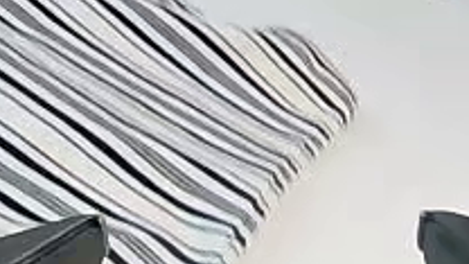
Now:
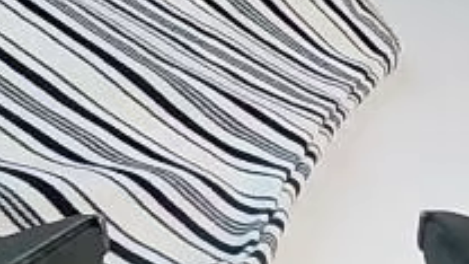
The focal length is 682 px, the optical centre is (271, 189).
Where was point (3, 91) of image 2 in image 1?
out of view
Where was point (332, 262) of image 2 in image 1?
out of view
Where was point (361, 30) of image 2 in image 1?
[319, 88]
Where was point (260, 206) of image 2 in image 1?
[205, 261]
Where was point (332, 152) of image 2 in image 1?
[282, 205]
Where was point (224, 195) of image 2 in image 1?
[174, 250]
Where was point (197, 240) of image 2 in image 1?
out of view
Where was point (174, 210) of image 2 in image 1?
out of view
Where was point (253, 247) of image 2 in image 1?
out of view
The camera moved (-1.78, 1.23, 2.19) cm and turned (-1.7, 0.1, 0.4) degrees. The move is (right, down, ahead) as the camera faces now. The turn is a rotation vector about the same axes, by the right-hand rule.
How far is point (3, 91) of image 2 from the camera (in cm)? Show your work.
Same point in image 1: out of view, so can't triangulate
Depth ≈ 19.1 cm
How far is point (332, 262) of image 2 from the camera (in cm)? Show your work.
Same point in image 1: out of view, so can't triangulate
Depth ≈ 20.2 cm
